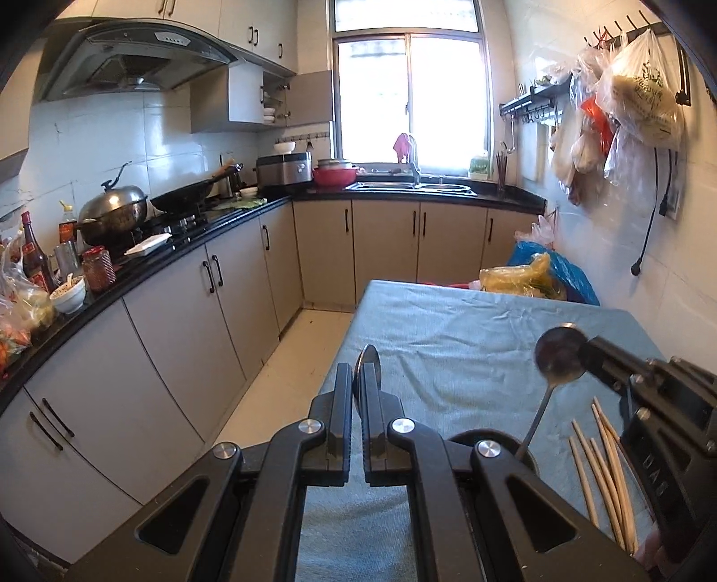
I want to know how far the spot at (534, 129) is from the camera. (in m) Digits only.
1.084
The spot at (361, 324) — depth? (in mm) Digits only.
464
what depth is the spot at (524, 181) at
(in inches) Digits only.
56.1
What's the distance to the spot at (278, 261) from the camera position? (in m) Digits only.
1.441
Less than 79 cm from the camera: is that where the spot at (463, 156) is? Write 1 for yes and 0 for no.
0
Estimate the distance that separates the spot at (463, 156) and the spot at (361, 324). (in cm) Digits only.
182.0
